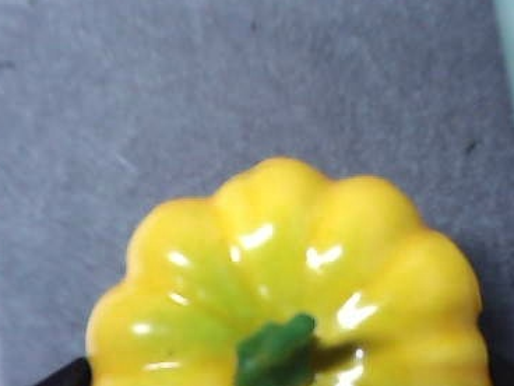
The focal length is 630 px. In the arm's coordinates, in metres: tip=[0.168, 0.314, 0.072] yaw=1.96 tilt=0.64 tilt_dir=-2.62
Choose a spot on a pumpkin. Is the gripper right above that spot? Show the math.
Pumpkin: pixel (386, 298)
Going straight down, the gripper lands at: (288, 377)
Gap right in the image ≈ 0.019 m
Gap up in the image ≈ 0.014 m
Image right, in the arm's axes = (cos(yaw), sin(yaw)) = (cos(1.96), sin(1.96)) = (-0.379, 0.925)
Image up, in the arm's axes = (-sin(yaw), cos(yaw)) = (-0.925, -0.379)
Move = gap right * image right + gap up * image up = 0.019 * (-0.379, 0.925) + 0.014 * (-0.925, -0.379) = (-0.020, 0.012) m
New position = tip + move = (0.168, 0.314) + (-0.020, 0.012) = (0.148, 0.326) m
Length of the move = sqrt((-0.020)^2 + 0.012^2) = 0.023 m
Lined up (within 0.02 m)? 0.023 >= 0.02, so no
